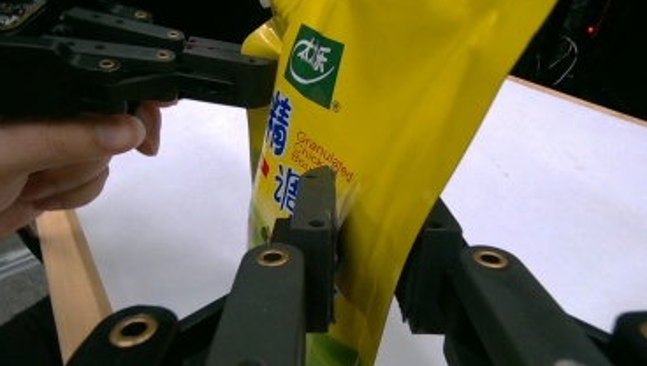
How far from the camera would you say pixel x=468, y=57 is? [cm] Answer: around 6.5 centimeters
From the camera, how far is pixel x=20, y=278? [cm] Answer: around 103.6 centimeters
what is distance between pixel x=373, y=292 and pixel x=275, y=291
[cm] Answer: around 3.2 centimeters
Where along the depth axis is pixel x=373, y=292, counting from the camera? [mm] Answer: around 87 millimeters
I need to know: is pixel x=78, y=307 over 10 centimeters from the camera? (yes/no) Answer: yes
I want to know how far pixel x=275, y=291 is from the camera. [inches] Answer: around 2.5 inches
